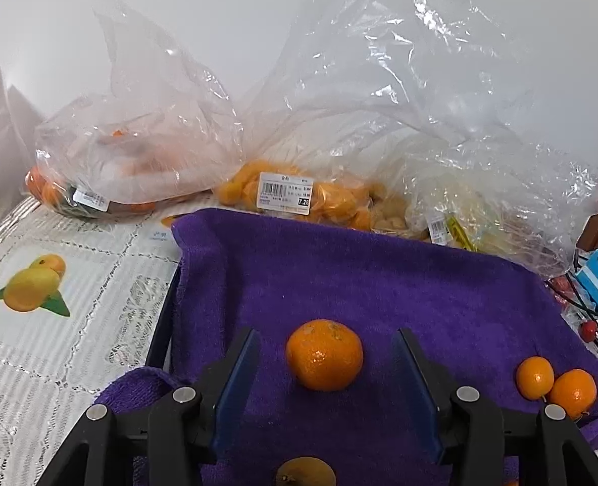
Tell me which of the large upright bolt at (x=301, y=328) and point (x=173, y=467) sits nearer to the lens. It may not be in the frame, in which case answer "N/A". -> N/A
Determine the distance from the purple towel at (x=382, y=289) to point (x=453, y=5). I need it in cm. It may not be in the frame, in which case answer "N/A". -> 27.5 cm
How far away does the mandarin at (x=325, y=354) sit from the point where this was shot in cm? It may not be in the frame, in which case answer "N/A". -> 15.1 cm
